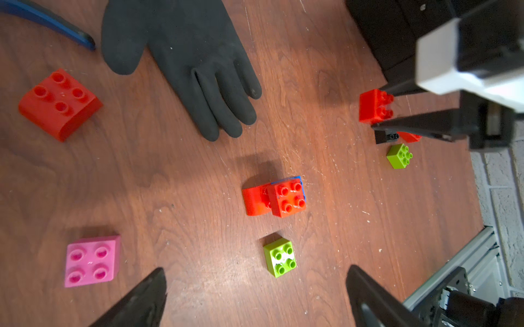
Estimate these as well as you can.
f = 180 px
Wedging a spacer between the pink brick located at (x=93, y=254) and the black glove, should it be placed just left or right of the pink brick located at (x=93, y=254) in the image?
right
If you scanned the image starting at its right edge, which would you reach last, the pink brick located at (x=93, y=254) or the black glove?
the pink brick
